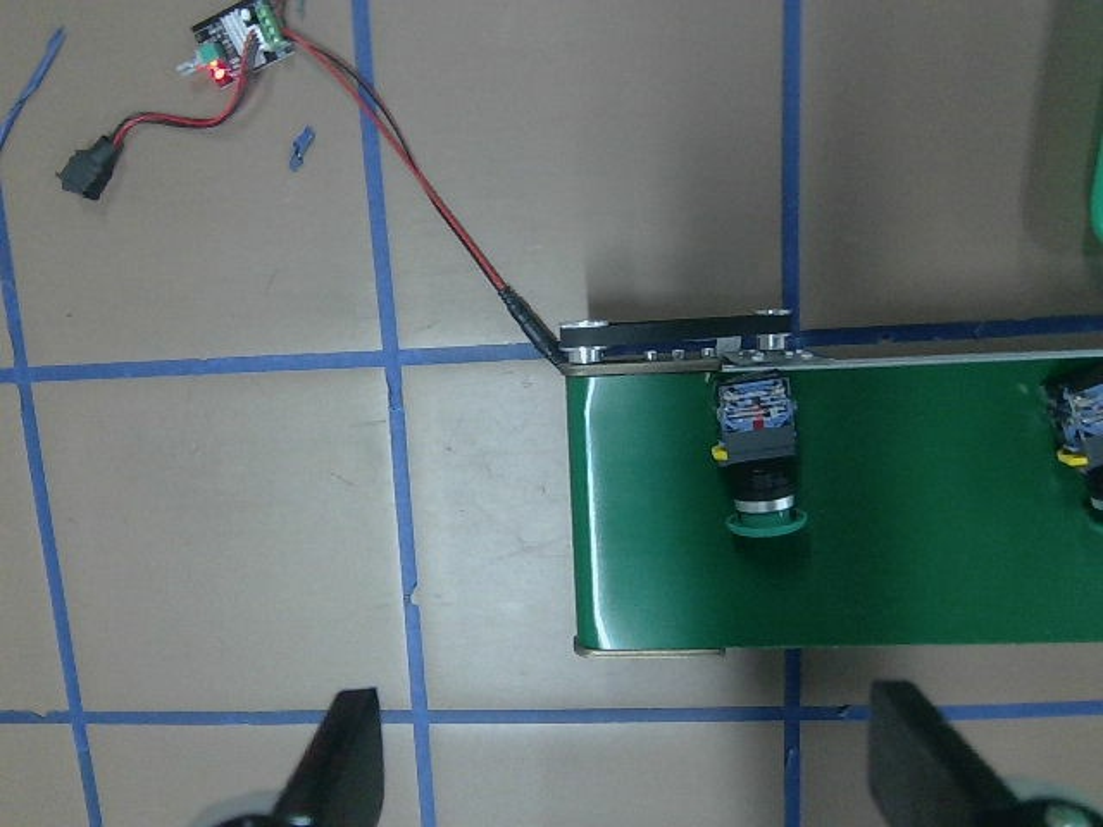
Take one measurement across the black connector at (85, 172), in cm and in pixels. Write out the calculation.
True size ≈ 3.8 cm
Edges: (74, 192), (107, 137)
Size in pixels = √((107 - 74)² + (192 - 137)²) = 64 px
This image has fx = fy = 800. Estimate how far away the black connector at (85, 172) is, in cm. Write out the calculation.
Distance = focal length × true size / size in pixels = 800 × 3.8 / 64 = 47.5 cm
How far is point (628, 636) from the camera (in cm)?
43.0
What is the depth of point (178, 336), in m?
0.497
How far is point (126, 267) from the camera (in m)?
0.492
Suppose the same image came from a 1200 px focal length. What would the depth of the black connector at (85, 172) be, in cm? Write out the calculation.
Distance = focal length × true size / size in pixels = 1200 × 3.8 / 64 = 71.2 cm
